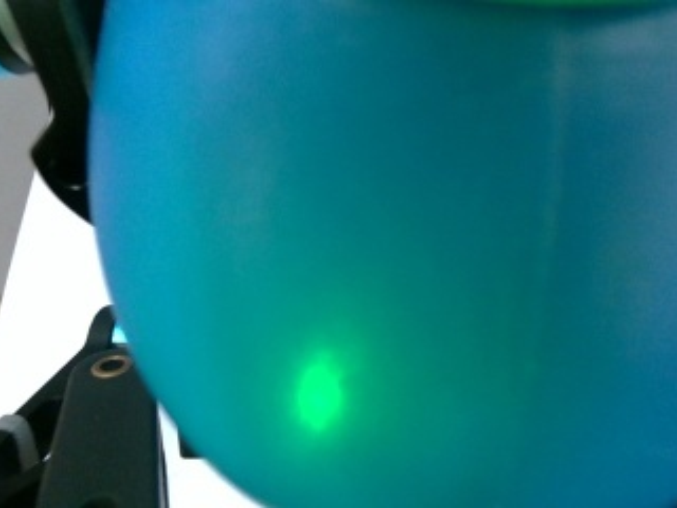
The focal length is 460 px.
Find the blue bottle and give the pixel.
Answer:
(430,231)

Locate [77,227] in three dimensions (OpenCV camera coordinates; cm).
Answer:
(-16.3, -1.7, 27.3)

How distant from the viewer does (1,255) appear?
90.8cm

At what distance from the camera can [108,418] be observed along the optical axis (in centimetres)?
5.8

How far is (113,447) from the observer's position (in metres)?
0.05

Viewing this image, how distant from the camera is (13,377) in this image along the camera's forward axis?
0.23 m

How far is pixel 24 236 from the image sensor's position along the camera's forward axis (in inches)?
10.49

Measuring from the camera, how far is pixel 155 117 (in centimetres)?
4.5

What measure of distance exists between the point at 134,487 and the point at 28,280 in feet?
0.85

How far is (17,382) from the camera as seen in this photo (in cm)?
22.6

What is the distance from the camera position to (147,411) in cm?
5.9

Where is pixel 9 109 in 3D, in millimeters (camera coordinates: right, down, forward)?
(-839, -371, 1093)
